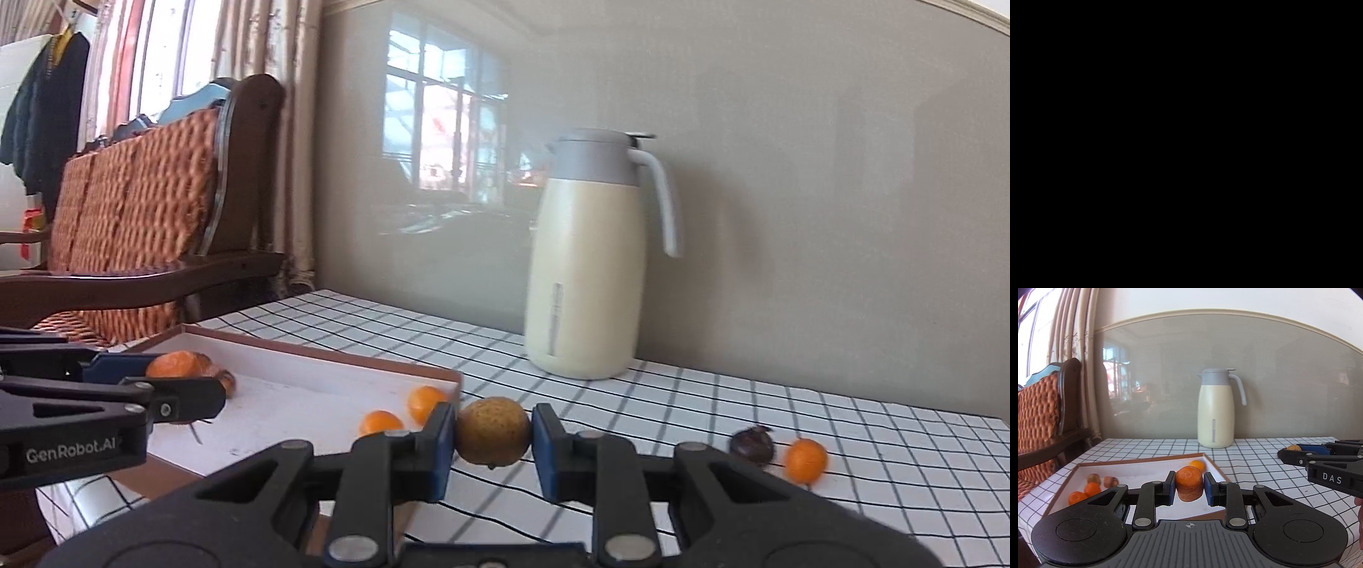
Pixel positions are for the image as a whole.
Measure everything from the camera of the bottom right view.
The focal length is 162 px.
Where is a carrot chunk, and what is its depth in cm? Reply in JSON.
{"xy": [1189, 485], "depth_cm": 13.0}
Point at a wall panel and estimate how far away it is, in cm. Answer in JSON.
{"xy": [1287, 374], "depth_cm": 58.9}
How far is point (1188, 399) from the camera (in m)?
0.66
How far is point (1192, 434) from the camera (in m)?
0.70
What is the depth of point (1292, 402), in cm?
62.2
